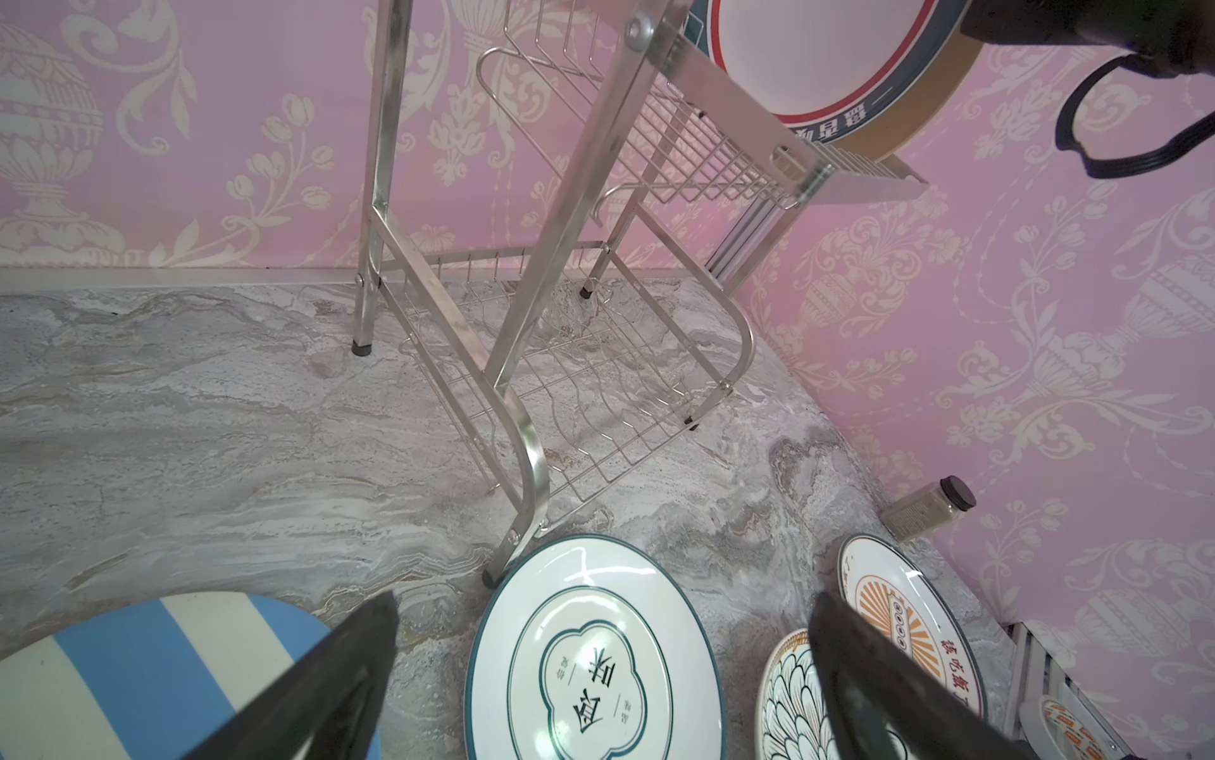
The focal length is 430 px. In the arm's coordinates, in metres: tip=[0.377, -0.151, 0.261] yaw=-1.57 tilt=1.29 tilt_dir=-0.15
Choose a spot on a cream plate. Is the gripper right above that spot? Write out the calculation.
Cream plate: pixel (592, 669)
Going straight down, the gripper lands at: (408, 755)
Offset right in the picture ≈ 0.119 m
Offset up in the picture ≈ 0.051 m
Picture right, in the arm's axes = (cos(yaw), sin(yaw)) = (cos(-1.57), sin(-1.57)) = (0.001, -1.000)
Picture up, in the arm's axes = (-sin(yaw), cos(yaw)) = (1.000, 0.001)
Move = offset right × picture right + offset up × picture up = 0.119 × (0.001, -1.000) + 0.051 × (1.000, 0.001) = (0.051, -0.119) m
Goal = tip + move = (0.377, -0.151) + (0.051, -0.119) = (0.428, -0.270) m
Length of the move = √(0.051² + (-0.119)²) = 0.129 m
Lined up (within 0.02 m)? 0.129 ≥ 0.02, so no
